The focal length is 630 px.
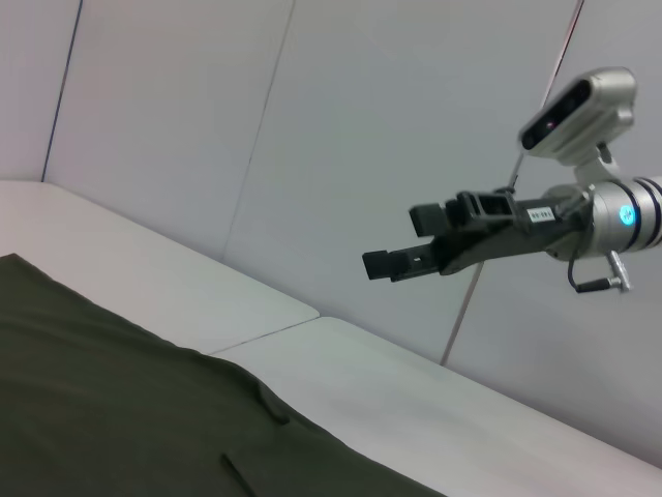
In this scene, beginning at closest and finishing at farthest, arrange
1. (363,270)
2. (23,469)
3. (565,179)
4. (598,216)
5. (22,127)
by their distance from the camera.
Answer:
1. (23,469)
2. (598,216)
3. (565,179)
4. (363,270)
5. (22,127)

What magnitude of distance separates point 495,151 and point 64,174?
73.4cm

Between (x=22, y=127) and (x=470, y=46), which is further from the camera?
(x=22, y=127)

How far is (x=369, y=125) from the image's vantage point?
0.868 m

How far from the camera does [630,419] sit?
0.755m

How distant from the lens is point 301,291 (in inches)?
36.78

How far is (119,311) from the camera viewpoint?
68.5 centimetres

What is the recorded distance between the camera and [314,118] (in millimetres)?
903

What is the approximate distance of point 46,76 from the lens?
3.416ft

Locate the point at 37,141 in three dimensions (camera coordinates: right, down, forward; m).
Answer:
(-0.483, -0.188, 1.074)

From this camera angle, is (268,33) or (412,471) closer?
(412,471)

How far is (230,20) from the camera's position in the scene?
949mm

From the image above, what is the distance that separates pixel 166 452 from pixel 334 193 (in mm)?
511

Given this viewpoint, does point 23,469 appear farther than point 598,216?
No

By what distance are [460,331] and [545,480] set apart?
25.0cm

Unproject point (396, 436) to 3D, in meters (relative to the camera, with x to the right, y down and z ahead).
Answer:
(0.069, 0.176, 0.605)

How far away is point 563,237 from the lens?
1.619 feet

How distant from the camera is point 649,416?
74.6 cm

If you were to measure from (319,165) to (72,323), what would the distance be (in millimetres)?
422

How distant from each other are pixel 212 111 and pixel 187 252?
8.72 inches

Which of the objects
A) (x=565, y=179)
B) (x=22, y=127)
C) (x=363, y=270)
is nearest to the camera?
(x=565, y=179)

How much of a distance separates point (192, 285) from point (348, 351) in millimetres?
227

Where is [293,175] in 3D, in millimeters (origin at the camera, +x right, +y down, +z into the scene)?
(-45, -113, 925)
